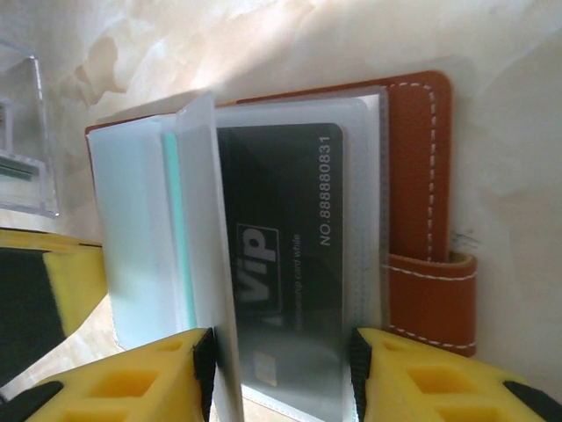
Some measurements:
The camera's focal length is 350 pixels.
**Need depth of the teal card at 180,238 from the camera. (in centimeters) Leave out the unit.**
11.9

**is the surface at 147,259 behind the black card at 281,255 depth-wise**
Yes

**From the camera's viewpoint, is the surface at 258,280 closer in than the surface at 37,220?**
Yes

